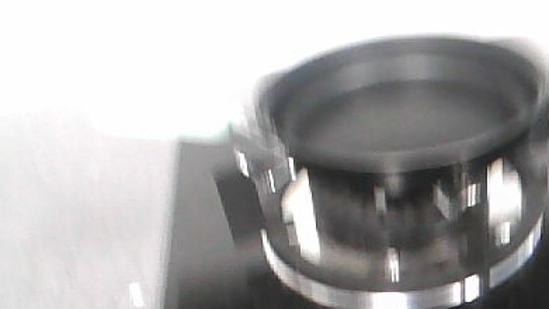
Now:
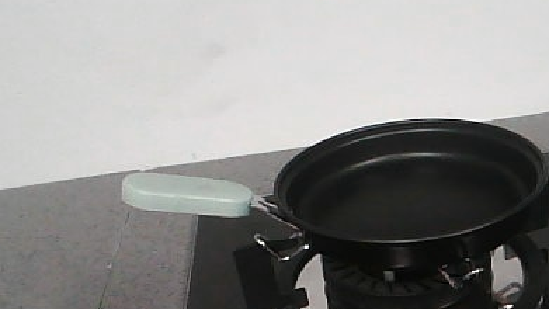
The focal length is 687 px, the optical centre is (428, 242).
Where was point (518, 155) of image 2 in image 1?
[518, 66]
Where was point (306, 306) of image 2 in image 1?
[294, 232]
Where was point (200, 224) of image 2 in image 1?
[180, 143]
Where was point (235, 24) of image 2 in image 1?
out of view
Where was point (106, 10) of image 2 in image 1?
out of view
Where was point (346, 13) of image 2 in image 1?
out of view
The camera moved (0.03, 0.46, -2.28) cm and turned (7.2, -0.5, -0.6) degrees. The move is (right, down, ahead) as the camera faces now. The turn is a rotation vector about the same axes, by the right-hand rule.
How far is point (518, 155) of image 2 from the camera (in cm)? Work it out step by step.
Match in image 1: (518, 66)
Lens distortion: small
Corrected for the turn = (518, 66) rotated by (-7.2, 0.5, 0.6) degrees = (523, 156)
Shift in x = 523 - 518 = 5 px, too small to triangulate
Depth by eye ≈ 44.5 cm
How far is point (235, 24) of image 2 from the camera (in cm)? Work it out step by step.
Match in image 1: out of view, so can't triangulate
Depth by eye ≈ 61.2 cm
